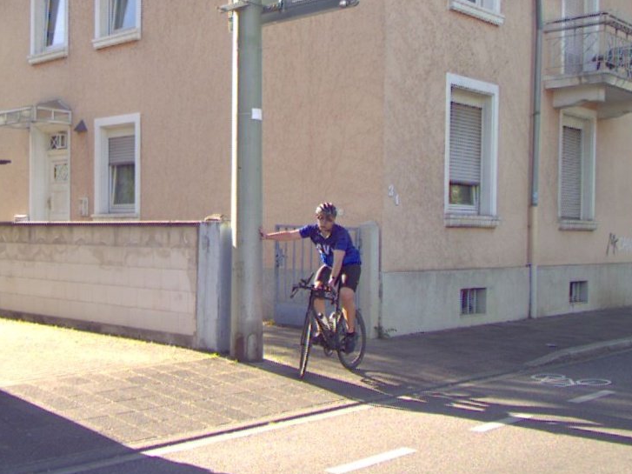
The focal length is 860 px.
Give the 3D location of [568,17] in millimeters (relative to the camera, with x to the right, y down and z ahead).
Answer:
(4459, -3879, 17517)

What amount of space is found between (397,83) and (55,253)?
5.40m

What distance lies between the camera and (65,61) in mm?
16972

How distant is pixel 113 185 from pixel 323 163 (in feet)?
16.7

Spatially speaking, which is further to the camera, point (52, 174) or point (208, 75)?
point (52, 174)

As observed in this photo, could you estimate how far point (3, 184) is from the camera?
18.3 meters

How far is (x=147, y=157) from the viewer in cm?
1557

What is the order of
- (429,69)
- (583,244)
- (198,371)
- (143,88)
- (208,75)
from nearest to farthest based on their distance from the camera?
(198,371)
(429,69)
(208,75)
(143,88)
(583,244)

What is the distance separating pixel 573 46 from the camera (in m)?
18.2

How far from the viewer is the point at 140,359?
895 centimetres

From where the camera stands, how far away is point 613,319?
16.2 m

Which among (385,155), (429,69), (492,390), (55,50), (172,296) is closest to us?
(492,390)

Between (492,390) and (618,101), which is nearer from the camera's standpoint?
(492,390)

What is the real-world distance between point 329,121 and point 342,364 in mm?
4496

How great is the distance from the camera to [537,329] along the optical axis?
554 inches

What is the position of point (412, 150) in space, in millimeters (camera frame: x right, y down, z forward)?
(1322, -1220, 13289)

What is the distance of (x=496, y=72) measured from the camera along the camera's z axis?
15276 mm

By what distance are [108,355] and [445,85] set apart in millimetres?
7265

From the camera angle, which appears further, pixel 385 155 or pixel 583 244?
pixel 583 244

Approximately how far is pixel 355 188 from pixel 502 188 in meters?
3.48

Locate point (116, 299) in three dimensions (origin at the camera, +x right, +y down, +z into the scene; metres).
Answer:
(-2.56, 0.79, 10.99)

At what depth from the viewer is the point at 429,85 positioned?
537 inches

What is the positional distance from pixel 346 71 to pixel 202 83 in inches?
112
